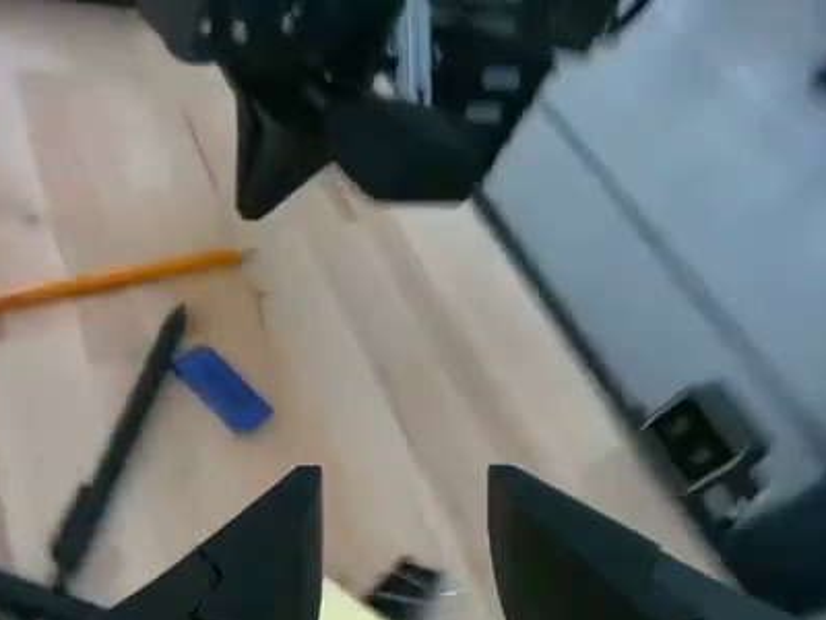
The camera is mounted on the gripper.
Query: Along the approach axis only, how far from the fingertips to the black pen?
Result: 153 mm
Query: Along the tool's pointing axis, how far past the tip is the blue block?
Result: 193 mm
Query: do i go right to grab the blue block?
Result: no
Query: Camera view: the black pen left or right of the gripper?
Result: left
